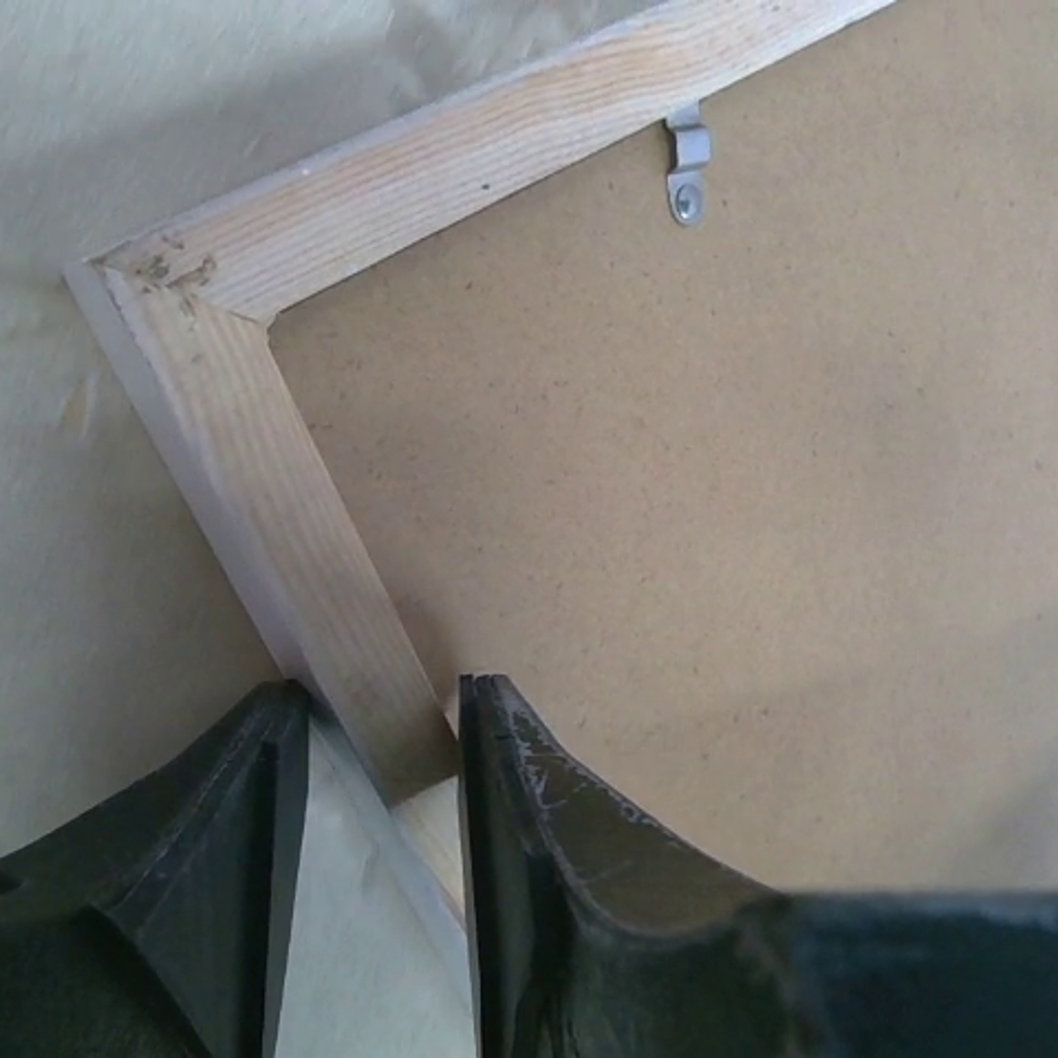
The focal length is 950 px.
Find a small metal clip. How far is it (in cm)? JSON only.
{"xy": [684, 122], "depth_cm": 16.9}
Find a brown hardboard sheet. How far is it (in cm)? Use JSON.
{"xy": [858, 472], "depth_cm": 20.9}
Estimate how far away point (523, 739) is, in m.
0.114
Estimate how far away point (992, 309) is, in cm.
22.4
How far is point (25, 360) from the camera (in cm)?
12.6
